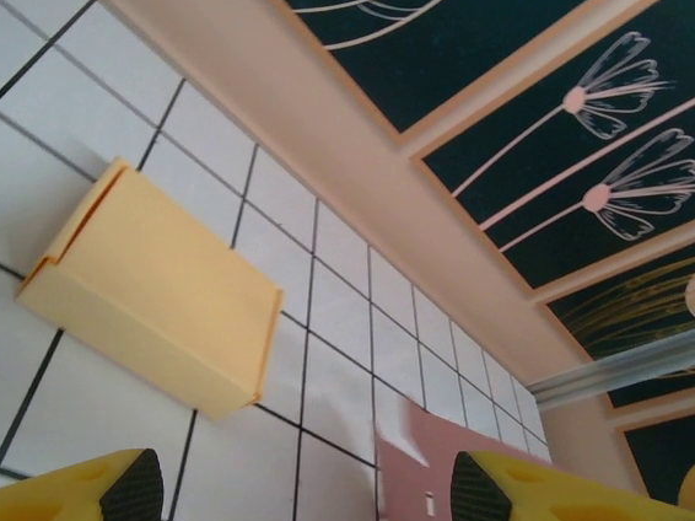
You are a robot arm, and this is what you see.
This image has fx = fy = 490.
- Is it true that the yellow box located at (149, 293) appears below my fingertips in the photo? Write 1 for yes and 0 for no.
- 0
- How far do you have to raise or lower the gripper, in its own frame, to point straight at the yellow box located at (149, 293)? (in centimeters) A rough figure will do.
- 5 cm down
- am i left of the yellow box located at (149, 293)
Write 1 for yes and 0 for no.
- 0
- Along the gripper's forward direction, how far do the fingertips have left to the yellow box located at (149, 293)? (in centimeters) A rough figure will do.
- 19 cm
